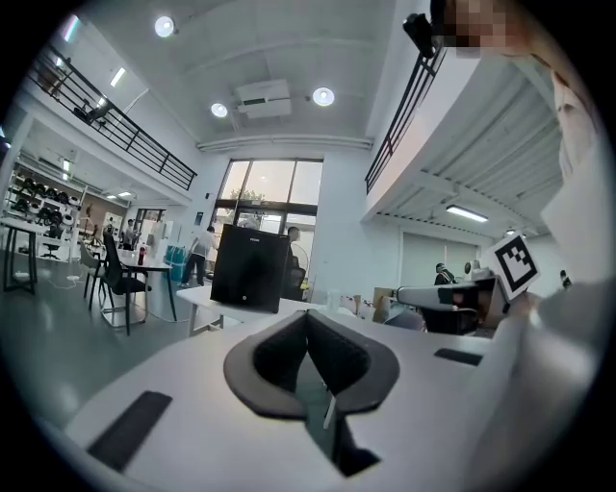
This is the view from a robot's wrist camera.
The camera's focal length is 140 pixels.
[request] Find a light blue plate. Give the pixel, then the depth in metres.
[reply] I can't find the light blue plate in this picture.
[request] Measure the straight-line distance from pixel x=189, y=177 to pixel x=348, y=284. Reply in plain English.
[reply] I get 6.33 meters.
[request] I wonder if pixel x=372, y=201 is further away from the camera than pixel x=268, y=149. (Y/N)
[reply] N
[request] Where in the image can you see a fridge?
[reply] x=248, y=269
